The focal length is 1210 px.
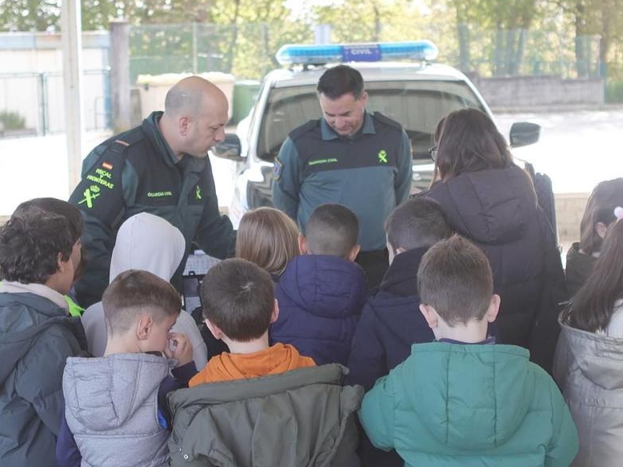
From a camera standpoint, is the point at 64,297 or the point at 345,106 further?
the point at 345,106

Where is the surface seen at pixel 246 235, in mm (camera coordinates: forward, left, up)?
(4292, 227, -7)

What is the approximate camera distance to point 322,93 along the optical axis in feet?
18.5

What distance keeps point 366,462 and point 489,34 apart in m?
33.5

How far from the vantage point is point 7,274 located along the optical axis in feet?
12.5

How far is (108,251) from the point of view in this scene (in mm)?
4976

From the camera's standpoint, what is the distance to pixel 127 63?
3130 centimetres

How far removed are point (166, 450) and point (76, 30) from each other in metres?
10.5

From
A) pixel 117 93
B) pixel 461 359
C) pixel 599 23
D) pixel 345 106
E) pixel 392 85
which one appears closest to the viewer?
pixel 461 359

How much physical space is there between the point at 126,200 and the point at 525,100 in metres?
33.3

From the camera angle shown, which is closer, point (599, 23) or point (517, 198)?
point (517, 198)

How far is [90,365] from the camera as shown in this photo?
346cm

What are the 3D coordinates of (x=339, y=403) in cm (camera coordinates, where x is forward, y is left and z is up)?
(333, -8, -47)

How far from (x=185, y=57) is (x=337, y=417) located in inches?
1160

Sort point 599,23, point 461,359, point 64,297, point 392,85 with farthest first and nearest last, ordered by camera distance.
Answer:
point 599,23 > point 392,85 > point 64,297 > point 461,359

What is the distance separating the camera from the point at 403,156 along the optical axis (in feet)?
19.3

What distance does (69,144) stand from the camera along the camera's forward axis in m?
13.7

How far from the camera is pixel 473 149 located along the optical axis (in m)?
4.44

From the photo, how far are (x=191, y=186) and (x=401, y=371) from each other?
7.20 ft

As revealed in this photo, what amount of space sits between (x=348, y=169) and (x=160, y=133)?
979 millimetres

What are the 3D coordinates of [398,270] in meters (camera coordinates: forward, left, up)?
(3.90, -0.28, -0.12)

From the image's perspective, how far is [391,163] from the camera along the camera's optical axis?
5.81 m

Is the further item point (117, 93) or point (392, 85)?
point (117, 93)
